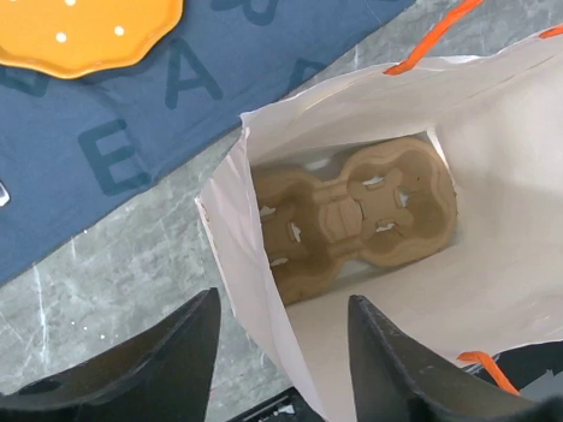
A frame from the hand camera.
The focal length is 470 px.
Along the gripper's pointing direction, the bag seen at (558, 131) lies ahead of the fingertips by 6.1 in.
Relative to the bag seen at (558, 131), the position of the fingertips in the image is lower.
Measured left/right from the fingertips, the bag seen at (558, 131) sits 6.3 in right.
